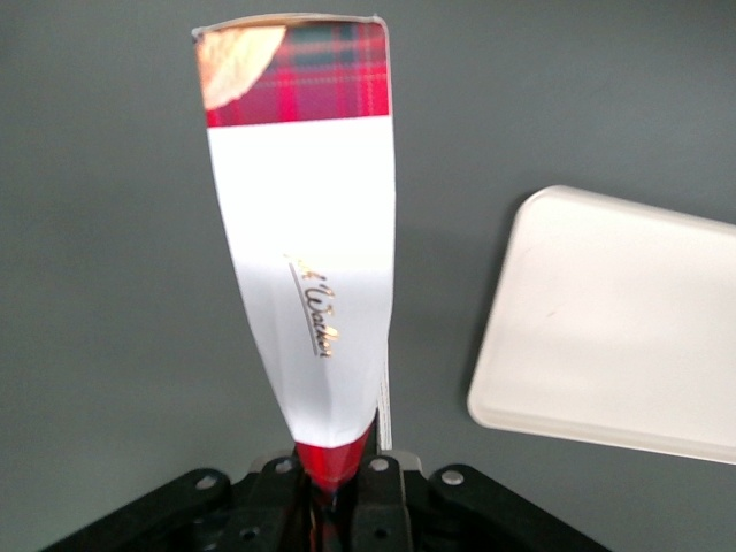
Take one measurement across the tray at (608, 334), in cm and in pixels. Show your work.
Actual size ≈ 26.0 cm
Edges: (599, 444), (635, 204)
Size in the image = sqrt((635 - 599)^2 + (444 - 204)^2) = 243 px
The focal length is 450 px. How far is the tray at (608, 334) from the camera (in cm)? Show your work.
Depth = focal length * actual size / size in the image = 450 * 26.0 / 243 = 48.1 cm
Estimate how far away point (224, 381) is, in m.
0.446
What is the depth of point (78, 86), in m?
0.363
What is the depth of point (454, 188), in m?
0.405
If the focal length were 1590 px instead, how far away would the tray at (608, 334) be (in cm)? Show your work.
Depth = focal length * actual size / size in the image = 1590 * 26.0 / 243 = 170.1 cm
